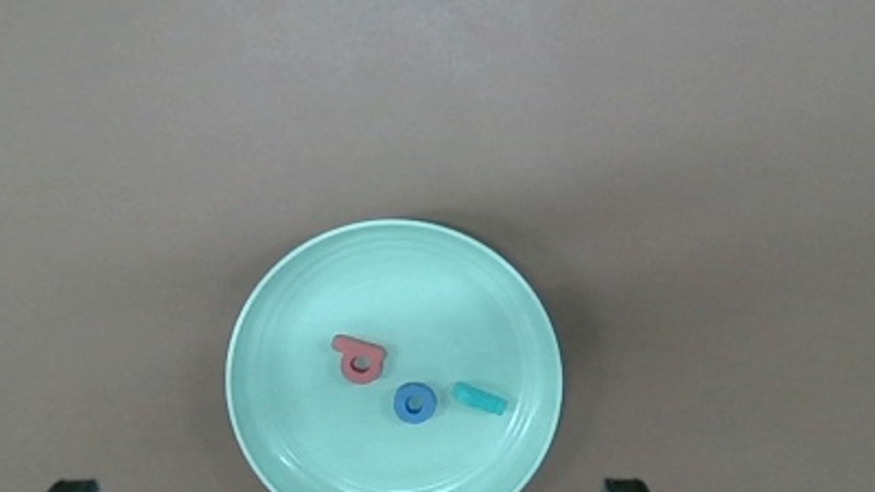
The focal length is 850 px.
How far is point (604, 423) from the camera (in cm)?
52.3
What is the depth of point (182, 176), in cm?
51.5
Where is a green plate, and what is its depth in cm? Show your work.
Position in the image: (407, 287)
Opposite edges: (226, 382), (561, 382)
Size in pixels = 561 - 226 = 335 px
Physical size ≈ 19.8 cm
Depth = focal length × physical size / size in pixels = 850 × 19.8 / 335 = 50.2 cm
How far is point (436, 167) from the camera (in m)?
0.510
